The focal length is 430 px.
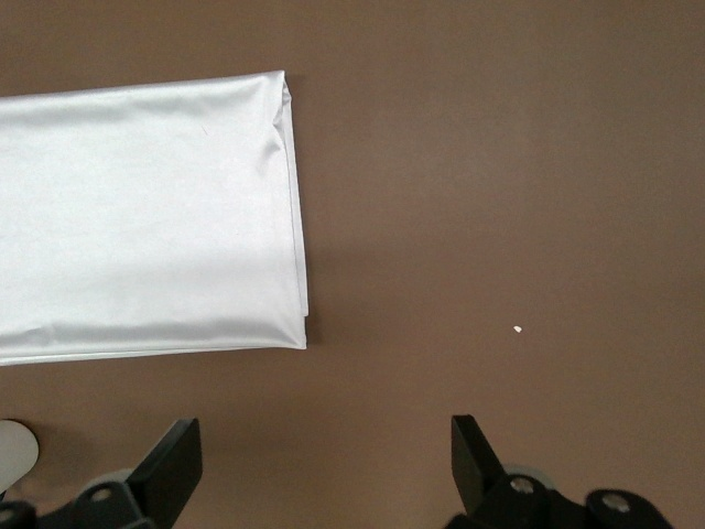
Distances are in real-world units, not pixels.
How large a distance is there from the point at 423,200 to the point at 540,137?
0.532ft

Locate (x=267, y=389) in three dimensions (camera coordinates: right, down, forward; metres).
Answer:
(-0.121, 0.170, 0.586)

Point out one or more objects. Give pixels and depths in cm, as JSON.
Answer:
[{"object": "small white crumb", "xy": [518, 328], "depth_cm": 55.9}]

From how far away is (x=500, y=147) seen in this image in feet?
1.73

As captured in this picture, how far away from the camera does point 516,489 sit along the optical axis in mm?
102

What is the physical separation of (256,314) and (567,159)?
0.44 meters

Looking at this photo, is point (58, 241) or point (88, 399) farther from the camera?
point (88, 399)

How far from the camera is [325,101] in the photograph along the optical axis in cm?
53.0

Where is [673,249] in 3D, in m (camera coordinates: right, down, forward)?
(0.404, -0.021, 0.536)

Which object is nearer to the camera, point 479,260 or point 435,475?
point 479,260

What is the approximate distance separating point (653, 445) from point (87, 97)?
875mm

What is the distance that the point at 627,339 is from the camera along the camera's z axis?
1.819 ft

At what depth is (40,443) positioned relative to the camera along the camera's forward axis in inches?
24.10

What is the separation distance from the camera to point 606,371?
22.11 inches

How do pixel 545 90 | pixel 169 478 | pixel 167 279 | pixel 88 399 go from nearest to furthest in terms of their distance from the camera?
pixel 169 478, pixel 545 90, pixel 167 279, pixel 88 399

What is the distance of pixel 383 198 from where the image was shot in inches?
21.39

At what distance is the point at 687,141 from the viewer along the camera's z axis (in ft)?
1.70
